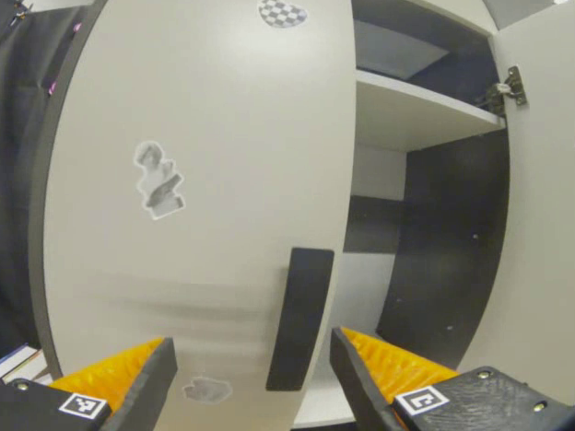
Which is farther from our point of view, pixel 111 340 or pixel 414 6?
pixel 414 6

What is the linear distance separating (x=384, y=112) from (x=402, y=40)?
191 millimetres

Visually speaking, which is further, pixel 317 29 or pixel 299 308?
pixel 317 29

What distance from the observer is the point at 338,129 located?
0.236 meters

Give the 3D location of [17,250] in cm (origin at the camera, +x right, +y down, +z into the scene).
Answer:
(-74.0, 13.9, 55.9)

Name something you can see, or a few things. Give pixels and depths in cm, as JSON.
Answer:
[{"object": "black vertical handle", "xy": [299, 317], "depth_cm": 20.3}, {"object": "white shelf", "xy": [416, 114], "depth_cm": 34.9}]

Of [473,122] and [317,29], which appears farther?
[473,122]

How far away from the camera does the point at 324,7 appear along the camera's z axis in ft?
0.763

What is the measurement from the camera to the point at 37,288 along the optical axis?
0.614 ft

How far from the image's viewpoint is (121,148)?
7.77 inches

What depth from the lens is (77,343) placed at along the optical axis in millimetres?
198

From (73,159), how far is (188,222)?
116 mm

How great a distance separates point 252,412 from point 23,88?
3.489 ft

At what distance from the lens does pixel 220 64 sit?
0.693 ft

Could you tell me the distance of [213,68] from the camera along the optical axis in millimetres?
210

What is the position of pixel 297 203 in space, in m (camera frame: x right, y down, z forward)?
(0.008, -0.010, 0.230)

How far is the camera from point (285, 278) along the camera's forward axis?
0.231m

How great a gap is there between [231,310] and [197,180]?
12.1cm
